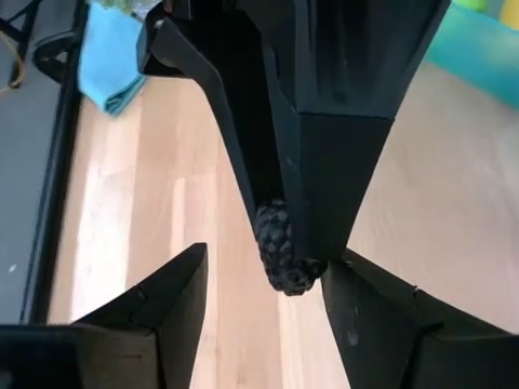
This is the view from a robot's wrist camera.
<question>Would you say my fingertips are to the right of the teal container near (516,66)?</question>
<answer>no</answer>
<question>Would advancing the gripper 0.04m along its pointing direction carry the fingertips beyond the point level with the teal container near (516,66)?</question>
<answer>no</answer>
